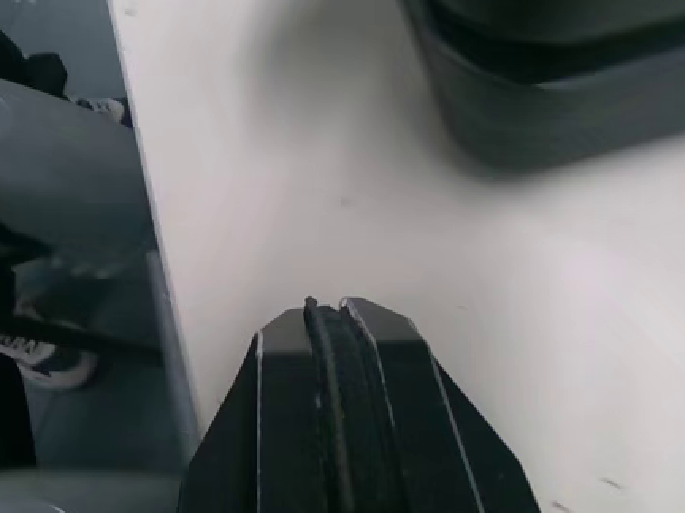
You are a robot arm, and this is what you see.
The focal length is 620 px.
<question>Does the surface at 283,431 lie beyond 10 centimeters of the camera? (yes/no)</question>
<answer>no</answer>
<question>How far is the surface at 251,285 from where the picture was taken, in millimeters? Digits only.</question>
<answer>121</answer>
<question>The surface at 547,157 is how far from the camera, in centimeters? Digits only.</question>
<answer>11.3</answer>
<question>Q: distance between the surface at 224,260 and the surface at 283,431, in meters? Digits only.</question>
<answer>0.066</answer>
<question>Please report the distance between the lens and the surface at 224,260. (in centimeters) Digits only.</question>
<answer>12.4</answer>
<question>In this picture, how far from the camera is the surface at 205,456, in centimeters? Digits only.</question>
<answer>6.1</answer>
